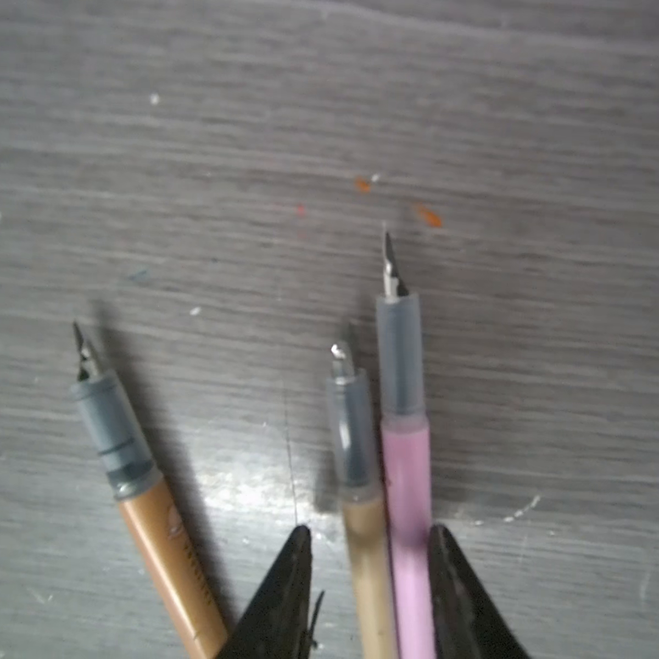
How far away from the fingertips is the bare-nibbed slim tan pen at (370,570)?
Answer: 0.9 centimeters
